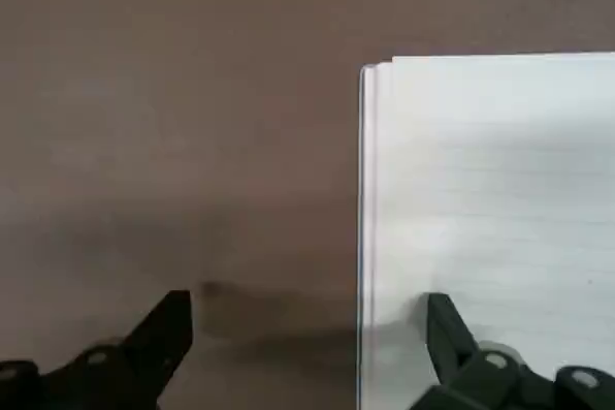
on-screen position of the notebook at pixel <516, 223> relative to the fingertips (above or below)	above
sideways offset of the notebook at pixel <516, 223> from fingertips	right 7 centimetres
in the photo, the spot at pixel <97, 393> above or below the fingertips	below
